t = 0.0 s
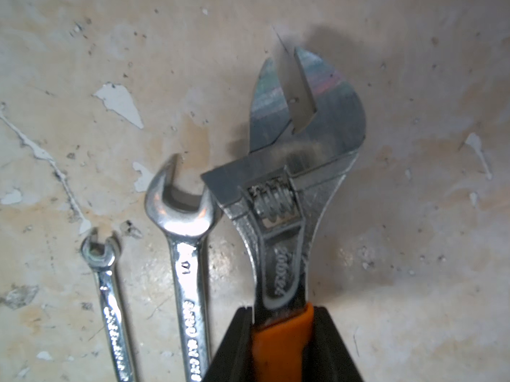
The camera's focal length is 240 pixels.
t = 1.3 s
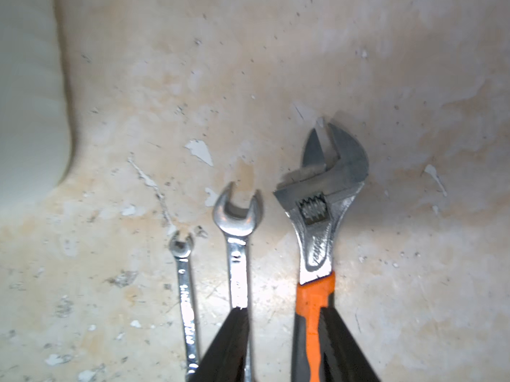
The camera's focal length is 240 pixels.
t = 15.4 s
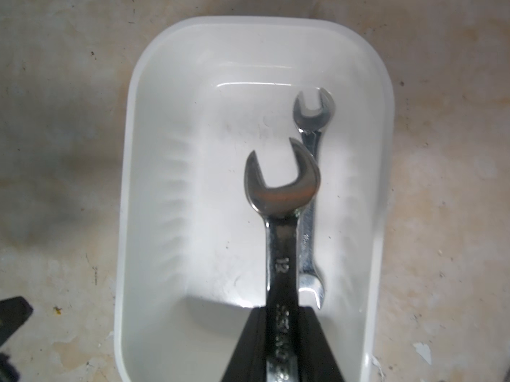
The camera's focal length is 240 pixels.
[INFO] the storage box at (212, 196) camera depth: 22cm
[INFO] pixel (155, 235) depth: 19cm
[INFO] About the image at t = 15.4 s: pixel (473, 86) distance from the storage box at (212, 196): 23cm
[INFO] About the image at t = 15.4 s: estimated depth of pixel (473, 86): 18cm
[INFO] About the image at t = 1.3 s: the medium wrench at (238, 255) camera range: 16cm
